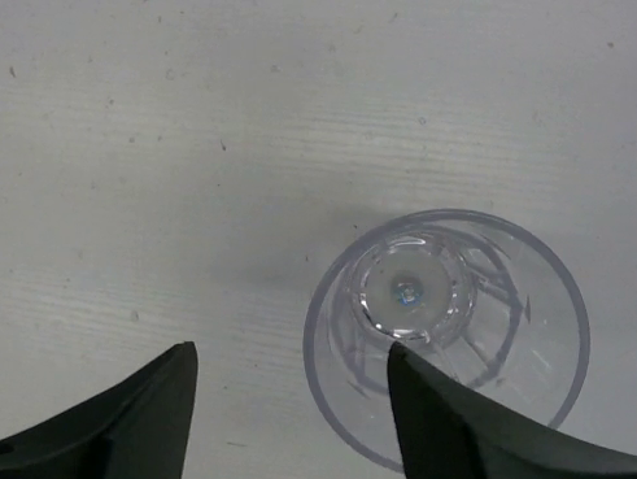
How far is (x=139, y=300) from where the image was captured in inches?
9.73

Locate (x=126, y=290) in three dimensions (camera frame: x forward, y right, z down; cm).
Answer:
(24.7, -9.5, 2.5)

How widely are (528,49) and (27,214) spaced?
0.244m

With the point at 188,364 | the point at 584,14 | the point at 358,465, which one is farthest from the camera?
the point at 358,465

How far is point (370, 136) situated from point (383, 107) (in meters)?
0.014

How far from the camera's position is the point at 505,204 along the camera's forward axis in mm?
235

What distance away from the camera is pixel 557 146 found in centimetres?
23.1

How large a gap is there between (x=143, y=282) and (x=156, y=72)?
3.89 inches

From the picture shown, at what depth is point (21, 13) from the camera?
9.26 inches

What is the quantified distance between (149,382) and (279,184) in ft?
0.475

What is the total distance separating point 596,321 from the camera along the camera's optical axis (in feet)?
0.784

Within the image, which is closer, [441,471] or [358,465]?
[441,471]

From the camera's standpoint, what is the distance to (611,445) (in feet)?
0.803

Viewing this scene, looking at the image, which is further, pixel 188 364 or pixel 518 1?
pixel 518 1

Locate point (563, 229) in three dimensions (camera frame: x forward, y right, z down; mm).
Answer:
(235, 110, -4)

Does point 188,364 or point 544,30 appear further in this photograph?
point 544,30

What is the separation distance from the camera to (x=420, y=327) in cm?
24.2

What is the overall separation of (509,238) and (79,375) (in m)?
0.222

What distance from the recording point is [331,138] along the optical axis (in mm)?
235

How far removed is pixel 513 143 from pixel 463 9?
0.061 metres

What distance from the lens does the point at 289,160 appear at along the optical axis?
23.7 cm

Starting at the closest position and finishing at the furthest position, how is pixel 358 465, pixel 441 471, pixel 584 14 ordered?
pixel 441 471 < pixel 584 14 < pixel 358 465

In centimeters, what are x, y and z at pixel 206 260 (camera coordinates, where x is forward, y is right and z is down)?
(24.3, -5.4, 1.0)
